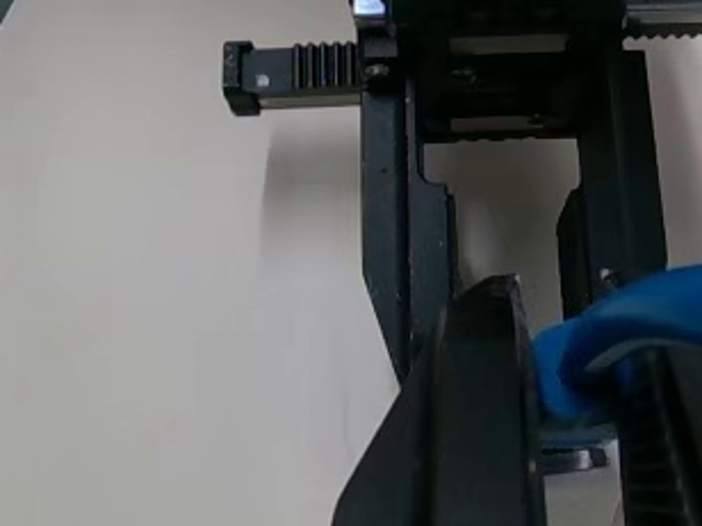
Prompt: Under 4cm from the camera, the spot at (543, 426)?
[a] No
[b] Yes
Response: [a]

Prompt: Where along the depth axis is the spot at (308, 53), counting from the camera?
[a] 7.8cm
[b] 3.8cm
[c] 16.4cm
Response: [c]

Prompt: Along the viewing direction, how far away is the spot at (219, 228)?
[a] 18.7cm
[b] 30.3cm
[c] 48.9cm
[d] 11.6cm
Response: [a]

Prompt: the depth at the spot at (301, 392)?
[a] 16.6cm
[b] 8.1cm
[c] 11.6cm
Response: [a]

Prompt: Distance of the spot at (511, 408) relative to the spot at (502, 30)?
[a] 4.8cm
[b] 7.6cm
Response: [b]

